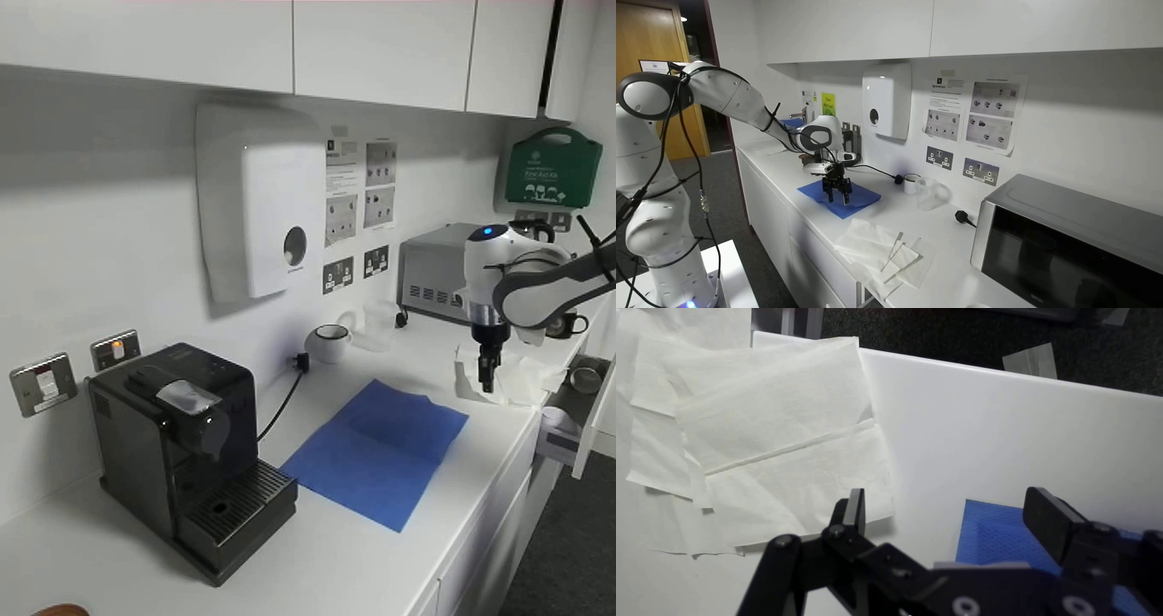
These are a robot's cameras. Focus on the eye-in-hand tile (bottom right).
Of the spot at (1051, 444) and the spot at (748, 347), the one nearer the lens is the spot at (1051, 444).
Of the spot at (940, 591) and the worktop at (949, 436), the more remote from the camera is the worktop at (949, 436).
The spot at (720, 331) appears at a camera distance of 27.3cm.
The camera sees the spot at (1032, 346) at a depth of 100.1cm.
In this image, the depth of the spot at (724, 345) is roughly 27.7cm.
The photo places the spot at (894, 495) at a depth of 26.9cm.
